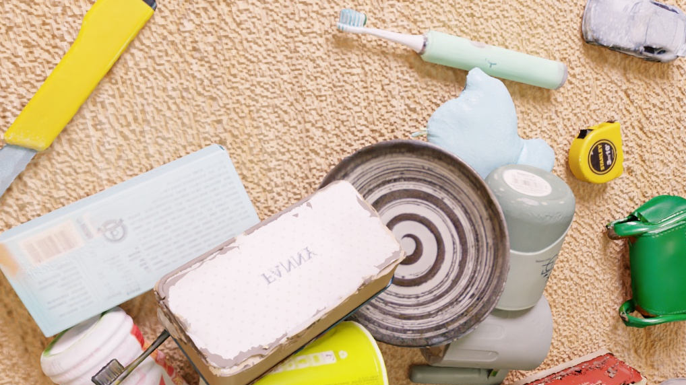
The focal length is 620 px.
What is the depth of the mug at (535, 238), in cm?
54.9
